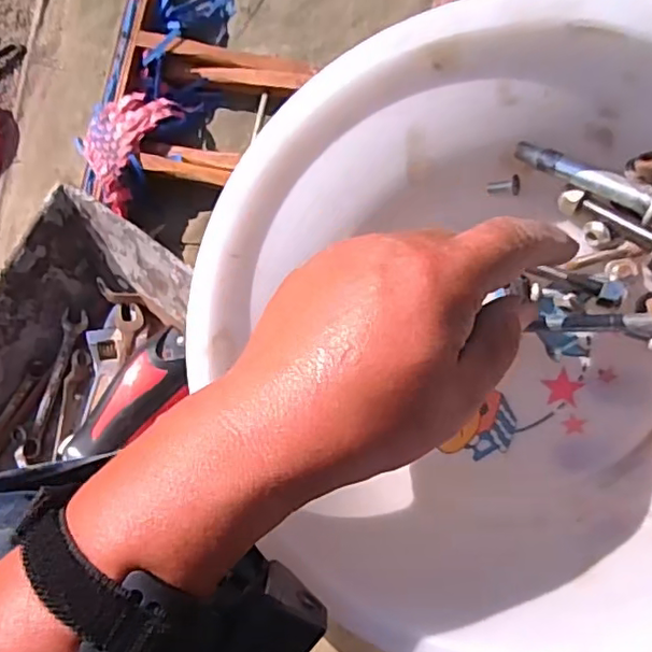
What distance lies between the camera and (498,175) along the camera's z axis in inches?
12.16

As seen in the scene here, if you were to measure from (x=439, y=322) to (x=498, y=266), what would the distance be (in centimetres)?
3.4

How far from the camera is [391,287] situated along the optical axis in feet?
0.702

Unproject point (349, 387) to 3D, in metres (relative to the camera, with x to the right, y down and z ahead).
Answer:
(0.007, 0.021, 0.206)

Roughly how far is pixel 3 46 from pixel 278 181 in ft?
2.488

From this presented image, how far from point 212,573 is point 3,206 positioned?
75.2cm

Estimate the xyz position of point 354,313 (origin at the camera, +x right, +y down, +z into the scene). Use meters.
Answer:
(0.009, -0.003, 0.214)

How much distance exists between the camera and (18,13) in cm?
82.7

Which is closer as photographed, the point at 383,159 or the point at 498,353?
the point at 498,353

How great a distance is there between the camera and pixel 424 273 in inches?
8.42

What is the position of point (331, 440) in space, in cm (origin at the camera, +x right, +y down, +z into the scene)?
(0.1, 3.8, 20.5)

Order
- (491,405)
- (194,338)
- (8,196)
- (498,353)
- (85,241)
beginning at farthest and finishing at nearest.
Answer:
(8,196), (85,241), (491,405), (194,338), (498,353)

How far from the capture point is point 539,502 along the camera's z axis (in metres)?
0.307

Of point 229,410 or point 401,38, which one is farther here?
point 401,38

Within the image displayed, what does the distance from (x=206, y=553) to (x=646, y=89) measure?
229mm

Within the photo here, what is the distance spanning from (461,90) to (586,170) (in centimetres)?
6.3

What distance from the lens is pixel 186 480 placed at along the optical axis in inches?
7.96

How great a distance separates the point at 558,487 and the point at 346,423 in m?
0.152

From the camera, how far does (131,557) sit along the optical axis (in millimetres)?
196

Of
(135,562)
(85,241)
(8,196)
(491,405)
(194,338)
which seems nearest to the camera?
(135,562)

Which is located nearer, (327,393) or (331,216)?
(327,393)

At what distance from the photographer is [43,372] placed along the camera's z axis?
751 millimetres

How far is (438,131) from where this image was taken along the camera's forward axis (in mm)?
297
